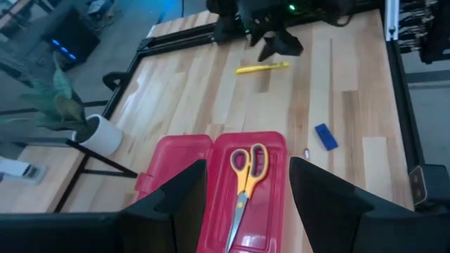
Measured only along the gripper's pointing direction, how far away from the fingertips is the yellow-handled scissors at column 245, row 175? 10.3 in along the approach axis.
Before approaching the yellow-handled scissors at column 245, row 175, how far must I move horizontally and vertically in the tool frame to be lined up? Shift 0.9 in to the right and 6.5 in down.
